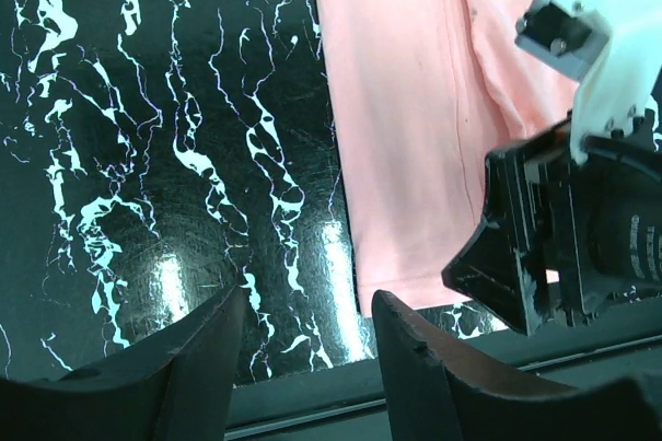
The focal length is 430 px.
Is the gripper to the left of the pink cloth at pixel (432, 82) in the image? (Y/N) Y
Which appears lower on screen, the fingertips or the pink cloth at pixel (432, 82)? the fingertips
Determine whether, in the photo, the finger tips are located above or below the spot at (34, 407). above
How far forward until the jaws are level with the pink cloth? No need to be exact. 10 in
